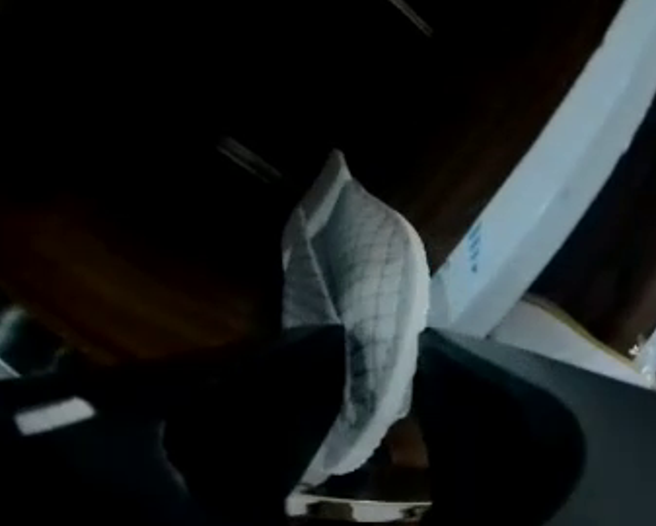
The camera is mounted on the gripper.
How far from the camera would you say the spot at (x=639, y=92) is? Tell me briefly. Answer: The camera is 71 mm from the spot at (x=639, y=92).
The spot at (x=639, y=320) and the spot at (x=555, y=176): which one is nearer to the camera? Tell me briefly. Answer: Going with the spot at (x=555, y=176).
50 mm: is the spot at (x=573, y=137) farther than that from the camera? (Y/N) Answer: Y
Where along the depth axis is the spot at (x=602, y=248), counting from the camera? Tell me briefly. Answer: 284 mm, roughly.
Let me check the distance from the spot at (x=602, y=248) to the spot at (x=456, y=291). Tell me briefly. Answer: Close to 335 mm.
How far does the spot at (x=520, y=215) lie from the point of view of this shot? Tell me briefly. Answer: Estimated at 106 mm.
